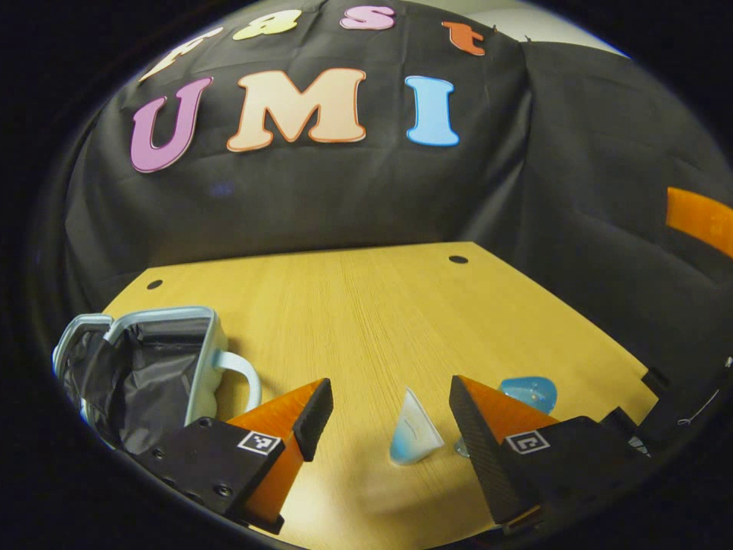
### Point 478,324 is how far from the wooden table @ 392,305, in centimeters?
approx. 16.1 centimeters

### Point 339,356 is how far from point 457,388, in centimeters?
approx. 22.7 centimeters

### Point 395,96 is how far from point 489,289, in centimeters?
approx. 64.4 centimeters

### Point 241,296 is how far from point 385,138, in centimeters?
approx. 57.0 centimeters

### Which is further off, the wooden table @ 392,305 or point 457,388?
the wooden table @ 392,305

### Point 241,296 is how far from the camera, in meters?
approx. 0.471 meters

